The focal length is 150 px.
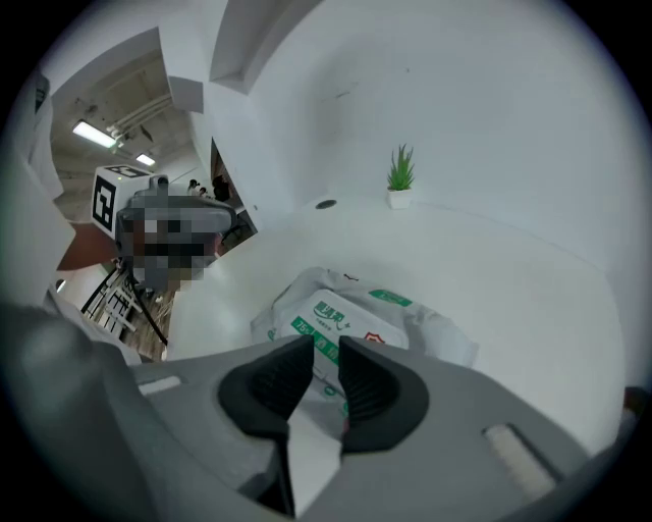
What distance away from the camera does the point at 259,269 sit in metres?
0.300

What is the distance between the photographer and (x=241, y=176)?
2.273 feet

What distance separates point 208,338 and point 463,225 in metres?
0.479

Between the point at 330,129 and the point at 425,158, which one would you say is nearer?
the point at 425,158

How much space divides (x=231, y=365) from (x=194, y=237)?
0.507 ft

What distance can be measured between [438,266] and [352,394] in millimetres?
188

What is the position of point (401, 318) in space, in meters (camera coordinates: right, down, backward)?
(0.065, 0.050, -0.120)

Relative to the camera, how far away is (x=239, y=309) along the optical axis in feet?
0.749

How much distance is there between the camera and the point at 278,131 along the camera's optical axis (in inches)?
21.25

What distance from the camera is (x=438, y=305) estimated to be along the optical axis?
0.148 metres

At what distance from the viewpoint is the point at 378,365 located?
0.221ft

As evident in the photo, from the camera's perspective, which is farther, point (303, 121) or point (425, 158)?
point (303, 121)

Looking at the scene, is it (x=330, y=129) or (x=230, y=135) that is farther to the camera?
(x=230, y=135)

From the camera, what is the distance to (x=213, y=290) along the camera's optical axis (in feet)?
0.954

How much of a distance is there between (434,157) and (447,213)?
11.8cm

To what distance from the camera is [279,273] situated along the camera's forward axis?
27.1 cm

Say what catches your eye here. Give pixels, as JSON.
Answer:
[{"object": "lid", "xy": [346, 311]}]

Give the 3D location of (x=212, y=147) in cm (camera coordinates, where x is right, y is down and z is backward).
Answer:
(-125.2, -124.0, -122.8)
